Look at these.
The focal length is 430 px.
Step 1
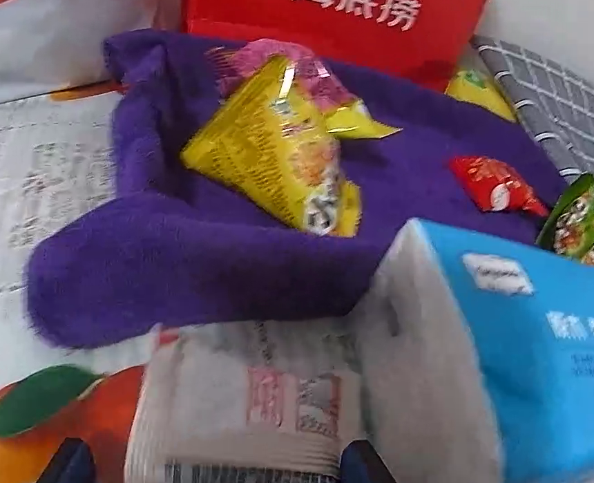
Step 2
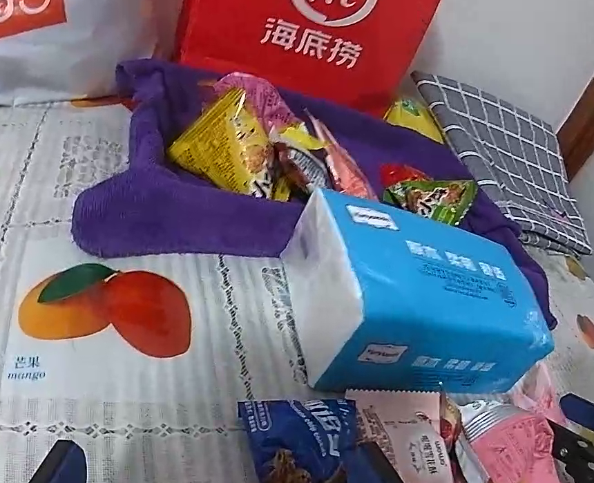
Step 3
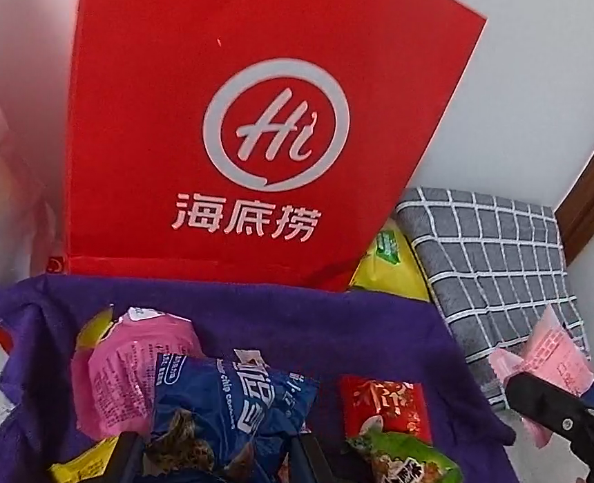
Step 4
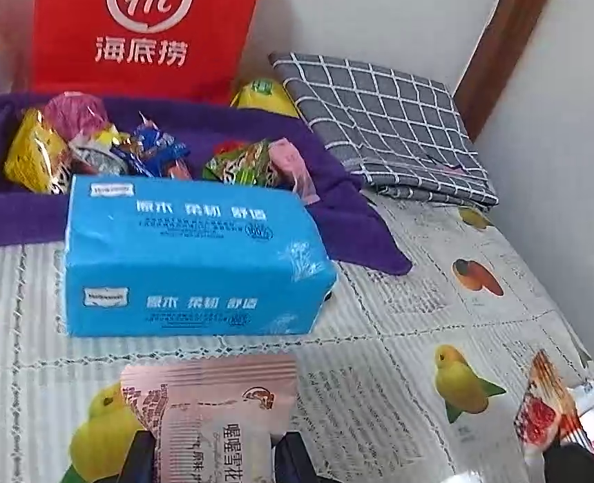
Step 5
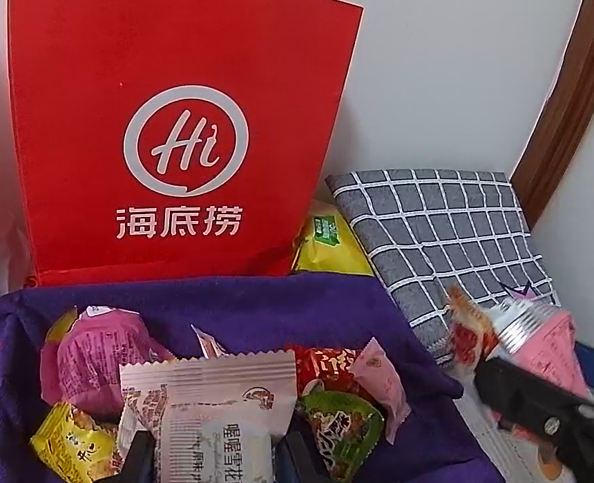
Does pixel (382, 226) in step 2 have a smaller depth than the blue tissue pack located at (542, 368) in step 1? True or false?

False

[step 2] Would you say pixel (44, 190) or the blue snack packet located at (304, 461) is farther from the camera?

Pixel (44, 190)

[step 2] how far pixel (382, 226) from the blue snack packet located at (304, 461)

117mm

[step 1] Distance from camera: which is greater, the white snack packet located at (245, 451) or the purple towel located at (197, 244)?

The purple towel

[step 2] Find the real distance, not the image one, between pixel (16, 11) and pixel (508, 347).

391mm

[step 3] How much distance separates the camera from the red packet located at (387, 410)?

269mm

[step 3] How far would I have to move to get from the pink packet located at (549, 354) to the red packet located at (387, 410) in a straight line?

130mm

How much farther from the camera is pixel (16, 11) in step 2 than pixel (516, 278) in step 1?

110mm

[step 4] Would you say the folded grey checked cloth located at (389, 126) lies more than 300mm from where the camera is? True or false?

True

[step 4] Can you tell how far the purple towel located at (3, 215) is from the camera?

233mm

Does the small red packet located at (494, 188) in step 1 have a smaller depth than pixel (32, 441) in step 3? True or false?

False

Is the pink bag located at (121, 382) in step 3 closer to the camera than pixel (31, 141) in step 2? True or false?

True

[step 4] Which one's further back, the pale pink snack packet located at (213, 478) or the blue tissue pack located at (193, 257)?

The blue tissue pack

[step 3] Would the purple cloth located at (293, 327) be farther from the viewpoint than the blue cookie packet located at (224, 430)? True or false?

True

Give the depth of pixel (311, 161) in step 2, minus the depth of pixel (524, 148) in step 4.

-379mm

